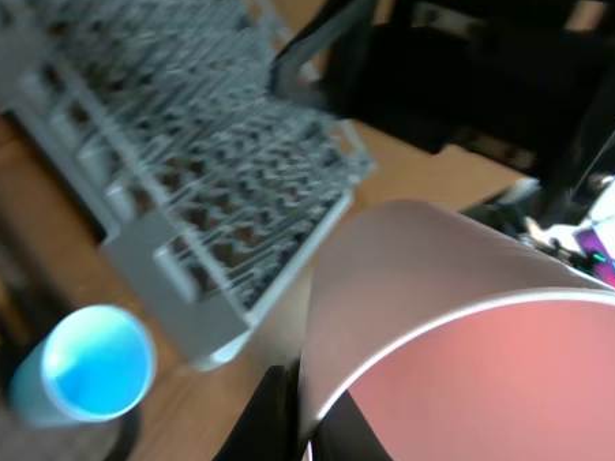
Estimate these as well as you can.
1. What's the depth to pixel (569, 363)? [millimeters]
107 millimetres
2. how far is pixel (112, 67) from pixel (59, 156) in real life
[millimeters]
179 millimetres
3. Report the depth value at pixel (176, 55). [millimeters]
605 millimetres
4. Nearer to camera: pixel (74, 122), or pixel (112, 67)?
Pixel (74, 122)
